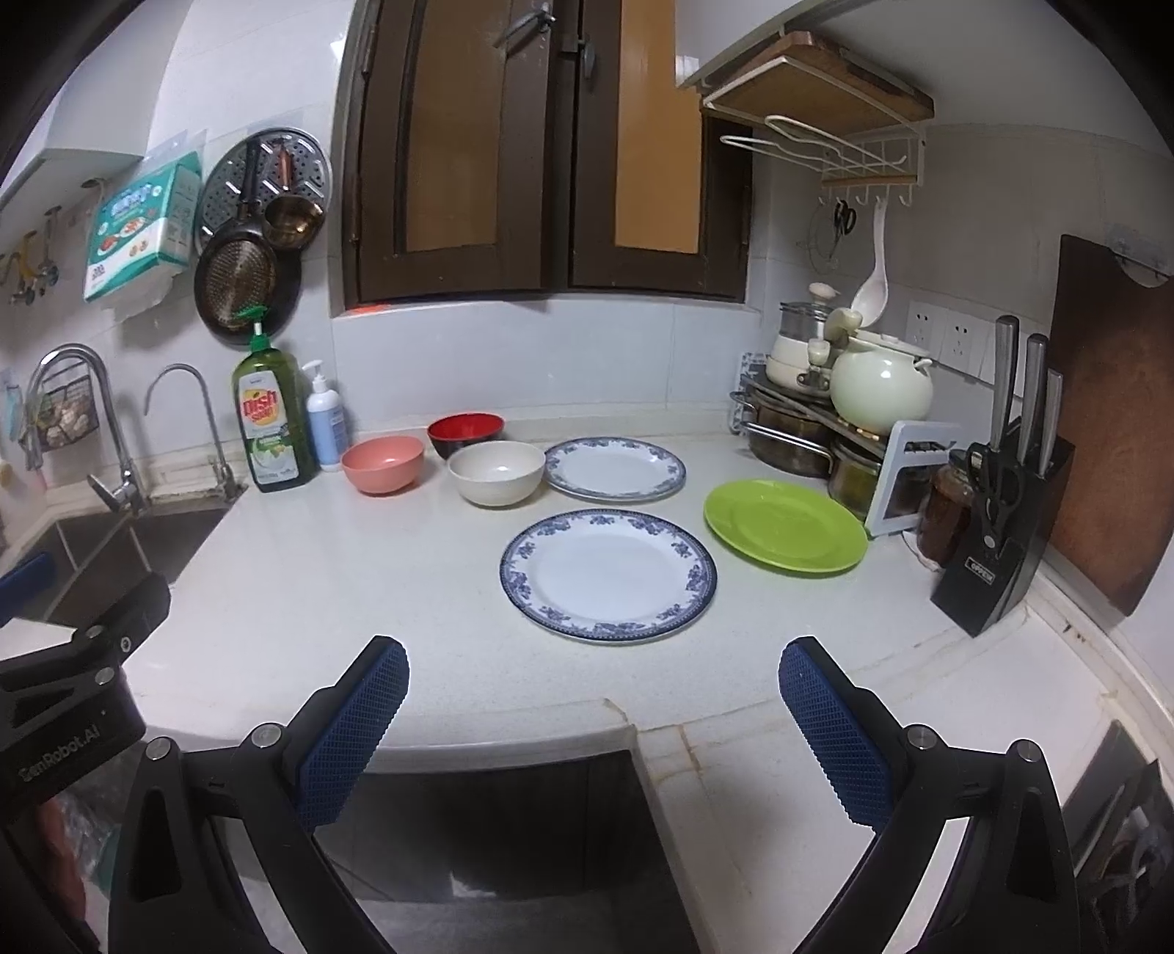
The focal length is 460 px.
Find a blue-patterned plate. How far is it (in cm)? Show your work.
Position in the image: (588, 574)
Endpoints: (499, 570), (716, 581)
Size in pixels = √((716 − 499)² + (581 − 570)²) = 217 px
Actual size ≈ 21.8 cm
Distance from the camera = focal length × actual size / size in pixels = 460 × 21.8 / 217 = 46.2 cm
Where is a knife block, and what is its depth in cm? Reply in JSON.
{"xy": [980, 584], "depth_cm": 35.1}
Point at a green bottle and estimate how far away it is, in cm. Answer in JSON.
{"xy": [275, 435], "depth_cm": 56.7}
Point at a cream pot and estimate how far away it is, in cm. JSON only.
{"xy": [882, 385], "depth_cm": 48.0}
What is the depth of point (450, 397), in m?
0.73
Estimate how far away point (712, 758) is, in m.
0.28
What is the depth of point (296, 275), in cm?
54.6
